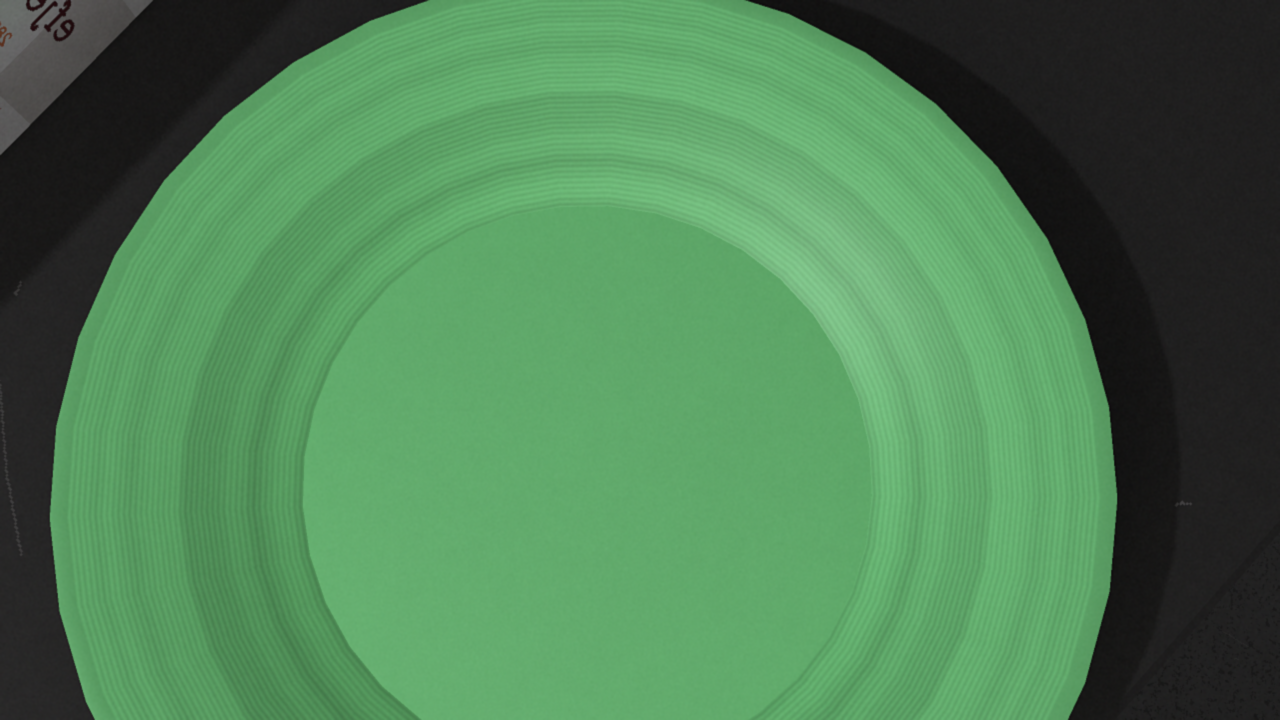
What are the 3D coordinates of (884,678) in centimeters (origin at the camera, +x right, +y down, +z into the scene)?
(4.5, 5.9, 26.9)

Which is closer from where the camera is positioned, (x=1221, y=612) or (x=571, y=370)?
(x=571, y=370)

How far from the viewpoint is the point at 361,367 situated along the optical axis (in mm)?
287

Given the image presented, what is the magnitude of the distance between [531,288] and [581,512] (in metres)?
0.05

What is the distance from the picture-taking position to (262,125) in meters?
0.28

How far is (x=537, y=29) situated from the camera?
287 millimetres

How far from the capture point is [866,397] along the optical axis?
0.935 ft

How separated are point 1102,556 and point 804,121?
99 mm

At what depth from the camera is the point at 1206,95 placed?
304 mm

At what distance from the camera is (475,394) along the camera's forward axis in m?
0.28

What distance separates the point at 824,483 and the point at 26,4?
177 millimetres

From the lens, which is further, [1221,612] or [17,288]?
[1221,612]

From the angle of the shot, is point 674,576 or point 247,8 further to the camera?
point 247,8

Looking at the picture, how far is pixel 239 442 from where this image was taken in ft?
0.91

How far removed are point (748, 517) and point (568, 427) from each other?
3.9cm

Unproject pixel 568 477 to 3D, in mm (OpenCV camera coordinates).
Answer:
(-14, 23, 282)

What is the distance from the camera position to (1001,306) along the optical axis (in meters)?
0.28
